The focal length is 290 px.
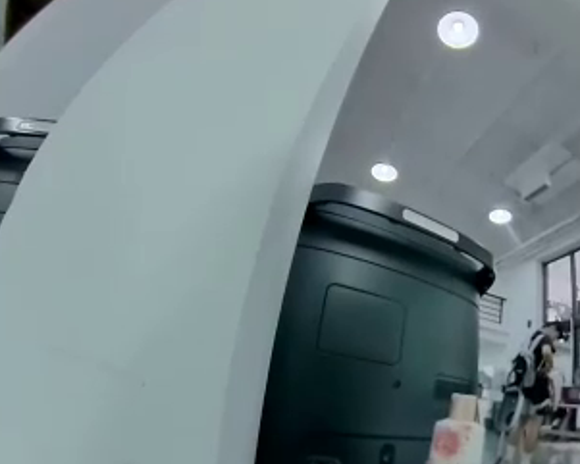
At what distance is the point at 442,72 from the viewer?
415.9 cm

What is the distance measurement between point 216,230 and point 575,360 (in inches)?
271.46

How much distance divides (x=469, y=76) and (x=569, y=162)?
7.985ft

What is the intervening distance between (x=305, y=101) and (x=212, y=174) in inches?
3.85

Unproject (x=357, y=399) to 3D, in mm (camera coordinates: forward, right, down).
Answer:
(410, 97, 269)

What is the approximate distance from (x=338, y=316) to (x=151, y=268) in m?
0.352

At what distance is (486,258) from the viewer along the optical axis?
21.24 inches

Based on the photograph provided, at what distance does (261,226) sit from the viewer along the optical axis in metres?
0.199

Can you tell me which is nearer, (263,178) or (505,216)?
(263,178)

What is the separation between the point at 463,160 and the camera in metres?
5.112

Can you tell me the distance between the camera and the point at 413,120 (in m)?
5.017

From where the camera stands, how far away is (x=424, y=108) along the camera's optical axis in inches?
187.28

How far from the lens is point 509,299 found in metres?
5.595

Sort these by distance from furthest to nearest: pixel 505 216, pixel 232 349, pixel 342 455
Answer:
1. pixel 505 216
2. pixel 342 455
3. pixel 232 349

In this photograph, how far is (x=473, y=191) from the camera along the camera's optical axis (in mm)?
5475

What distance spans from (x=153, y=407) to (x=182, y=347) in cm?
3.9

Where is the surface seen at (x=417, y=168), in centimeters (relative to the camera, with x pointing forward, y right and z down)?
(571.7, 245.2, -140.9)

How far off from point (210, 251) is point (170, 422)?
0.340 feet

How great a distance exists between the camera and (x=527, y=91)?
363.1 centimetres

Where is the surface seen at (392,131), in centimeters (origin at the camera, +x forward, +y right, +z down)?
(537.2, 175.9, -194.3)

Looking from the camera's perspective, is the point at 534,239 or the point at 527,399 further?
the point at 534,239

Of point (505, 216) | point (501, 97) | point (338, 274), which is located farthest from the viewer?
point (505, 216)

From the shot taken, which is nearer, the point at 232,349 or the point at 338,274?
the point at 232,349
